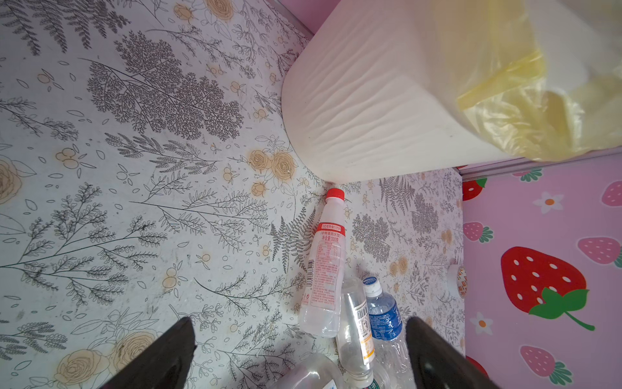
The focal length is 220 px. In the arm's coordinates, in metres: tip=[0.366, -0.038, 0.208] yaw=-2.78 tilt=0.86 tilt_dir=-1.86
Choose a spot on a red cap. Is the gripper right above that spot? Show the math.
Red cap: pixel (335, 192)
Going straight down, the gripper lands at: (200, 278)
Offset right in the picture ~ 0.194 m
Offset up in the picture ~ 0.117 m
Picture right, in the arm's axes = (cos(yaw), sin(yaw)) = (cos(-2.78), sin(-2.78)) = (-0.935, -0.354)
Picture up, in the arm's axes = (-sin(yaw), cos(yaw)) = (0.354, -0.935)
Move = offset right * picture right + offset up * picture up = 0.194 * (-0.935, -0.354) + 0.117 * (0.354, -0.935) = (-0.140, -0.178) m
Goal = tip + move = (0.366, -0.038) + (-0.140, -0.178) = (0.226, -0.216) m
Length of the move = sqrt((-0.140)**2 + (-0.178)**2) = 0.226 m
Lined up (within 0.02 m)? 0.226 >= 0.02, so no
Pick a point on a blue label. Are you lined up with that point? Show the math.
Blue label: pixel (385, 323)
Going straight down, the gripper lands at: (200, 278)
Offset right in the picture ~ 0.281 m
Offset up in the picture ~ -0.084 m
Picture right, in the arm's axes = (cos(yaw), sin(yaw)) = (cos(-2.78), sin(-2.78)) = (-0.935, -0.354)
Picture up, in the arm's axes = (-sin(yaw), cos(yaw)) = (0.354, -0.935)
Move = offset right * picture right + offset up * picture up = 0.281 * (-0.935, -0.354) + (-0.084) * (0.354, -0.935) = (-0.292, -0.021) m
Goal = tip + move = (0.366, -0.038) + (-0.292, -0.021) = (0.074, -0.059) m
Length of the move = sqrt((-0.292)**2 + (-0.021)**2) = 0.293 m
Lined up (within 0.02 m)? 0.293 >= 0.02, so no
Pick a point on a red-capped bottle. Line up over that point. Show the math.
Red-capped bottle: pixel (320, 305)
Going straight down, the gripper lands at: (200, 278)
Offset right in the picture ~ 0.138 m
Offset up in the picture ~ -0.037 m
Picture right, in the arm's axes = (cos(yaw), sin(yaw)) = (cos(-2.78), sin(-2.78)) = (-0.935, -0.354)
Picture up, in the arm's axes = (-sin(yaw), cos(yaw)) = (0.354, -0.935)
Move = offset right * picture right + offset up * picture up = 0.138 * (-0.935, -0.354) + (-0.037) * (0.354, -0.935) = (-0.142, -0.014) m
Goal = tip + move = (0.366, -0.038) + (-0.142, -0.014) = (0.224, -0.052) m
Length of the move = sqrt((-0.142)**2 + (-0.014)**2) = 0.143 m
Lined up to begin with (within 0.02 m)? 0.143 >= 0.02, so no
